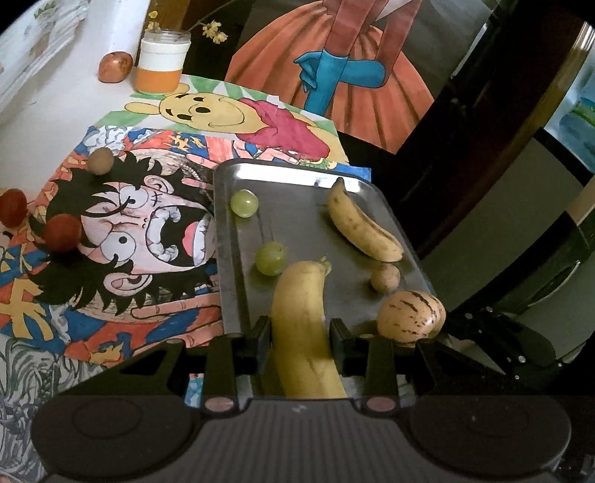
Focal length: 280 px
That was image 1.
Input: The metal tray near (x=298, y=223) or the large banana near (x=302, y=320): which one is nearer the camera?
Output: large banana
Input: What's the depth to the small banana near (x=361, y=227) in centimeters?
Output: 26.4
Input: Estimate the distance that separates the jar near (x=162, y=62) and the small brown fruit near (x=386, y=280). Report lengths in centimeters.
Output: 44.1
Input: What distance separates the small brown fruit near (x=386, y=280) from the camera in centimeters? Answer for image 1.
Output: 23.8
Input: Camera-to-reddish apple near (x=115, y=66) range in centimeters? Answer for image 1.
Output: 30.5
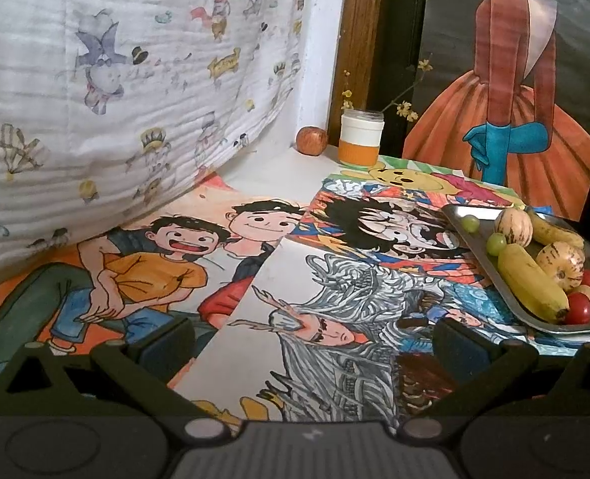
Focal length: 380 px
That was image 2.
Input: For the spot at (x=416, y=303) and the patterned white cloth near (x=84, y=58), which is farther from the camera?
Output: spot at (x=416, y=303)
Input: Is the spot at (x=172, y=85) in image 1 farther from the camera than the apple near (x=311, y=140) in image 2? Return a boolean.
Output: False
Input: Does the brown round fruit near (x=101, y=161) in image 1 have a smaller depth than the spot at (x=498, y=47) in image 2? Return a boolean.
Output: True
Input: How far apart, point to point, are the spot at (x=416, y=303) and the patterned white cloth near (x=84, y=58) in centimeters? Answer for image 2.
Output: 30.2
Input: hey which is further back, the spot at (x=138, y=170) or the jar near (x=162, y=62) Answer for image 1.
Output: jar near (x=162, y=62)
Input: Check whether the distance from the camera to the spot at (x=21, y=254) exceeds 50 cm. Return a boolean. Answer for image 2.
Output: False
